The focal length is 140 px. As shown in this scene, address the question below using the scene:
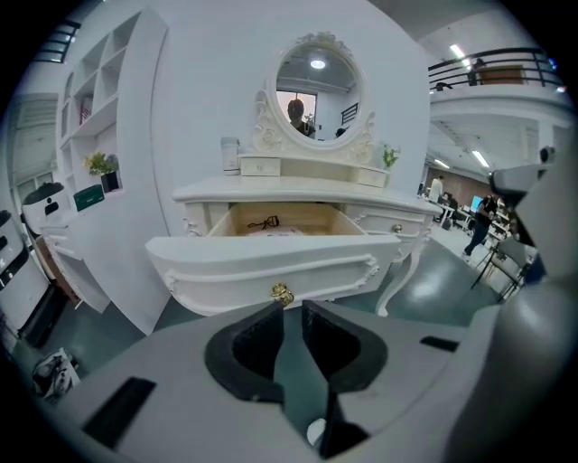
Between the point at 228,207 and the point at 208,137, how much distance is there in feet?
1.767

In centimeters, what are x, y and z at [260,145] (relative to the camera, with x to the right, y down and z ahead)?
(-14.7, -42.2, 58.6)

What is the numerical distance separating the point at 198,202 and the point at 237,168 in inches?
13.80

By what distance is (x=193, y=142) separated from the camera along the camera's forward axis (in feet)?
1.834

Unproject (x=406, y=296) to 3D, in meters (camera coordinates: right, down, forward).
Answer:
(0.960, 0.532, 0.861)

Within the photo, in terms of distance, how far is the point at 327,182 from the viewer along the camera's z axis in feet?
1.751

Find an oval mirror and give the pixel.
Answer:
[316,82]

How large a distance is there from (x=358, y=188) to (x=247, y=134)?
0.582m

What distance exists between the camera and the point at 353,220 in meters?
0.397

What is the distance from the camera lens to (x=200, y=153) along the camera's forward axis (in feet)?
1.949

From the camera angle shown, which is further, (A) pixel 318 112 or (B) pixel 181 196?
(A) pixel 318 112

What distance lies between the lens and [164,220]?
74.2 cm

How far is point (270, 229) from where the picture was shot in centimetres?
41.8

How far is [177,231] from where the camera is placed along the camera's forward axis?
31.42 inches

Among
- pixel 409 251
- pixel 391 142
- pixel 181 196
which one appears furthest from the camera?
pixel 391 142

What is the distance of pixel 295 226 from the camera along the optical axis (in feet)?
1.461

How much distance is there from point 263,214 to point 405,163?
986 millimetres
